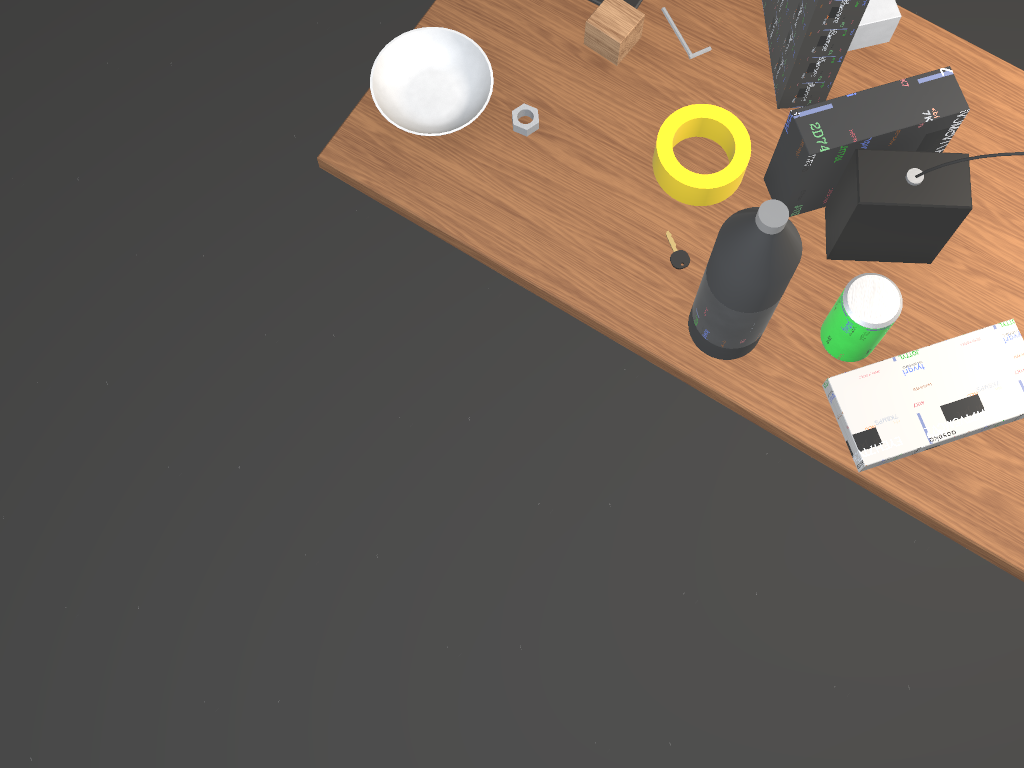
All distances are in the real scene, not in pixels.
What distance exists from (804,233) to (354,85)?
107.6cm

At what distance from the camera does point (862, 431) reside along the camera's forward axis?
5.100 feet

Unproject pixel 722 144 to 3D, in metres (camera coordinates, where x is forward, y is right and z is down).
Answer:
(1.690, 0.260, -0.296)

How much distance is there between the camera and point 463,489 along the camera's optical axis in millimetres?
2226

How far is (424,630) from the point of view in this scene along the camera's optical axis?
2.156 metres

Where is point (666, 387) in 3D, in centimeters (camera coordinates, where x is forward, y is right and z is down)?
(228.1, 25.8, 0.6)

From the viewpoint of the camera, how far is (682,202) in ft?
5.487

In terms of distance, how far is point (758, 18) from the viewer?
1753 millimetres

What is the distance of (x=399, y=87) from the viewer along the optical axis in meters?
1.715

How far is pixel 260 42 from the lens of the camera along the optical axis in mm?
2480

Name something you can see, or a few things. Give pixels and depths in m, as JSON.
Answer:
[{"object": "box", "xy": [930, 395], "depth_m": 1.568}, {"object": "bottle", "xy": [744, 280], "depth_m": 1.389}]

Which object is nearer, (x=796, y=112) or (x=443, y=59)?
(x=796, y=112)

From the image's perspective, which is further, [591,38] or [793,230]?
[591,38]

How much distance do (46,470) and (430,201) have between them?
94.0 centimetres

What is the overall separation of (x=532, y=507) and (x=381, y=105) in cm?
78.7

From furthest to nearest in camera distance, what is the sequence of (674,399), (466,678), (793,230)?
1. (674,399)
2. (466,678)
3. (793,230)

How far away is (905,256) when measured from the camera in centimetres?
163.0

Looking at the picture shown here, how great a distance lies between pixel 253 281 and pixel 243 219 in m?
0.118
